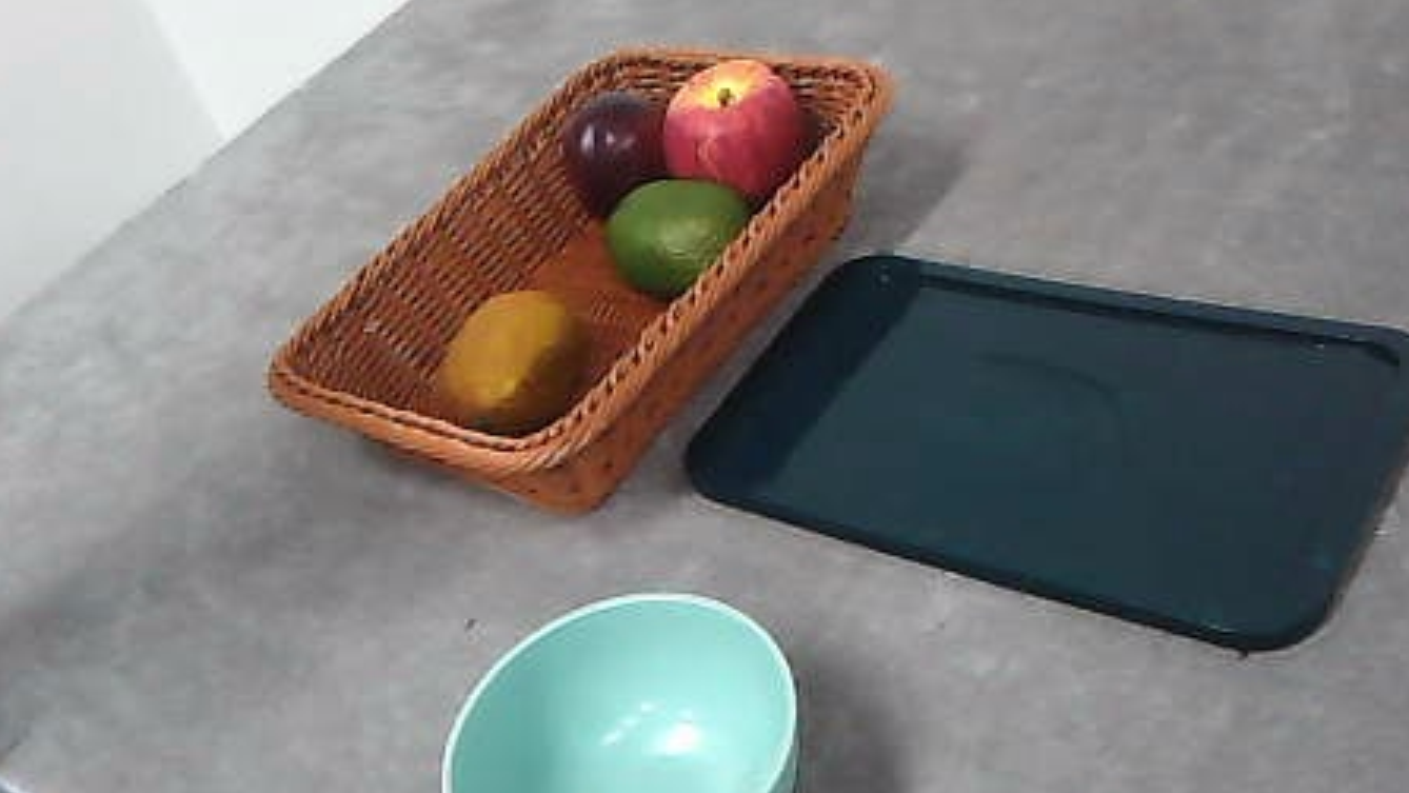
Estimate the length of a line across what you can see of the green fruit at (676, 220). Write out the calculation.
True size ≈ 5.7 cm
Edges: (627, 276), (709, 184)
Apparent size = √((709 - 627)² + (276 - 184)²) = 123 px
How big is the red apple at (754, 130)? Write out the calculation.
True size ≈ 6.7 cm
Edges: (671, 104), (804, 146)
Apparent size = √((804 - 671)² + (146 - 104)²) = 139 px
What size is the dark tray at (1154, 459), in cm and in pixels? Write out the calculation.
True size ≈ 26.6 cm
Edges: (774, 340), (1377, 506)
Apparent size = √((1377 - 774)² + (506 - 340)²) = 625 px
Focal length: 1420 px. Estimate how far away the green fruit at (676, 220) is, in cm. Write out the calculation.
Distance = focal length × true size / apparent size = 1420 × 5.7 / 123 = 65.8 cm
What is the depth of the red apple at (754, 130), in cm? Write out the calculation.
Distance = focal length × true size / apparent size = 1420 × 6.7 / 139 = 68.4 cm
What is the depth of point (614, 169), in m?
0.706
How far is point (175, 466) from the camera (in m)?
0.730
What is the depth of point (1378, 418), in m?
0.525
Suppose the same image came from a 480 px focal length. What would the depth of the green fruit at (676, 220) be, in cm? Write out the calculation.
Distance = focal length × true size / apparent size = 480 × 5.7 / 123 = 22.2 cm
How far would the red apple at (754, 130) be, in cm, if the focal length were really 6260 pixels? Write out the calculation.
Distance = focal length × true size / apparent size = 6260 × 6.7 / 139 = 301.7 cm
